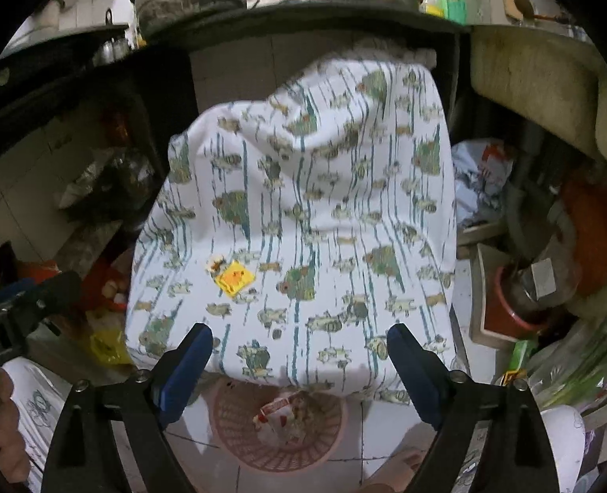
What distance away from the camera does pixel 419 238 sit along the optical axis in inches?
17.81

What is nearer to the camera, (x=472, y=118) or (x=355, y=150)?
(x=355, y=150)

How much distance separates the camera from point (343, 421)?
322 mm

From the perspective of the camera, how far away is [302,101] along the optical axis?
40.0cm

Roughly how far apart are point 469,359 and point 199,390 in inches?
27.57

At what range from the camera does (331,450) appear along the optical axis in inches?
11.21

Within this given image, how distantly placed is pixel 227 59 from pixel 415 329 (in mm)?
907

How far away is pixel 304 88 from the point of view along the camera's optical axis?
43.7 centimetres

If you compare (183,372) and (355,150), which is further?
(355,150)

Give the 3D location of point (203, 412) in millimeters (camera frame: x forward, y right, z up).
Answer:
(502, -269, -445)

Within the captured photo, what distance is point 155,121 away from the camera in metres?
0.514

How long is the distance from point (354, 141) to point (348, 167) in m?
0.050

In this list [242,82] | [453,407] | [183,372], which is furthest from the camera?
[242,82]

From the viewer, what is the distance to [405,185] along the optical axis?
1.558ft

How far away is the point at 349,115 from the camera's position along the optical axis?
1.185ft

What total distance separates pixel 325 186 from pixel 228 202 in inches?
7.03

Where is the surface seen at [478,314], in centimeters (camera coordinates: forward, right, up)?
(45.2, 41.8, -15.6)

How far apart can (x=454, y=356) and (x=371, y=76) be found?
0.490 m

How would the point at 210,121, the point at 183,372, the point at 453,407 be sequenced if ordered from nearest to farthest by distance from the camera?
the point at 453,407
the point at 183,372
the point at 210,121

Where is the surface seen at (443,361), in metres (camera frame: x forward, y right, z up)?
(0.276, 0.201, -0.162)

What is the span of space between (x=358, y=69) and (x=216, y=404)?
672 mm

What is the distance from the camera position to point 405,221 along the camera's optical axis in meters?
0.494
